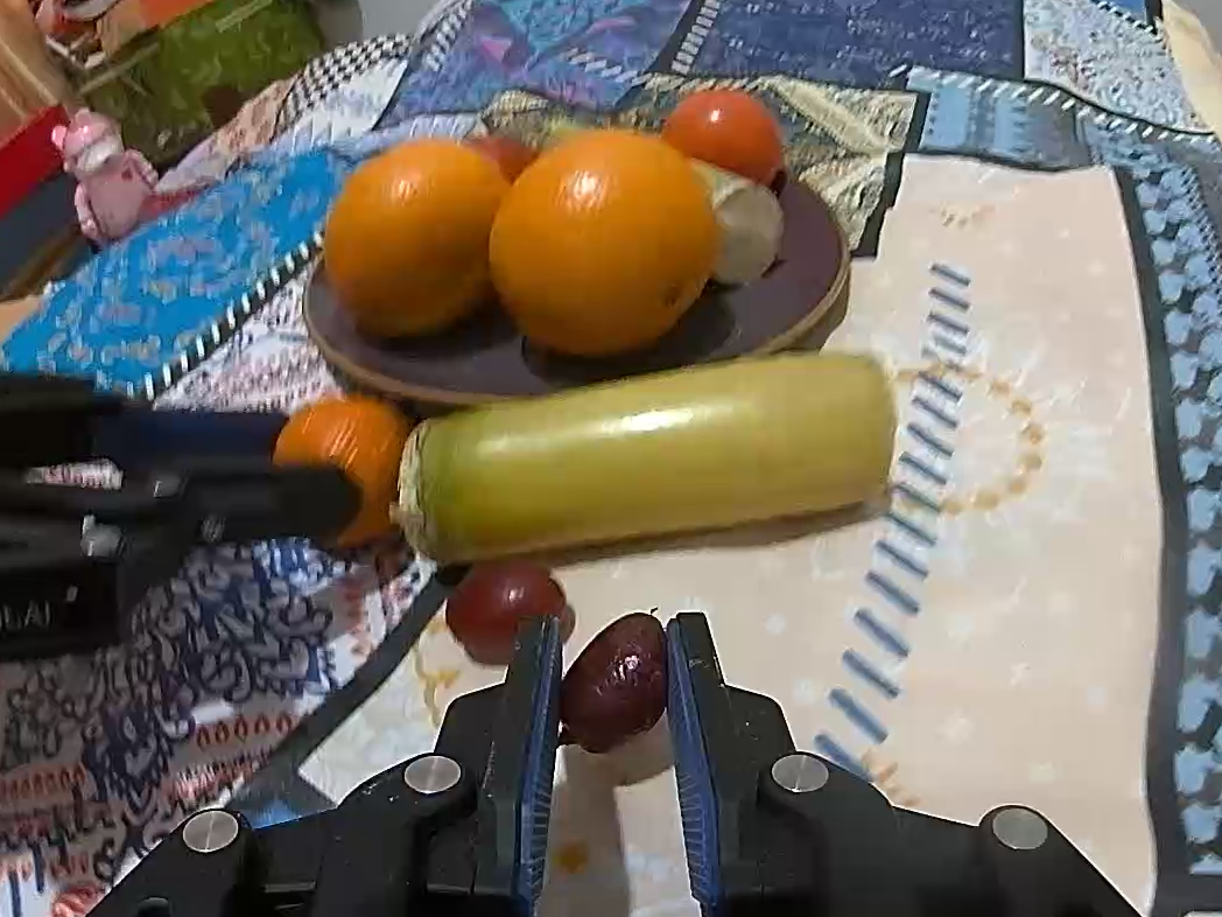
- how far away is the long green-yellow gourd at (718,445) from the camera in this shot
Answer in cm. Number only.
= 15.2
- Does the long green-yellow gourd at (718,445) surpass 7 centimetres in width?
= no
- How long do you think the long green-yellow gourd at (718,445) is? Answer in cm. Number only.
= 11.2
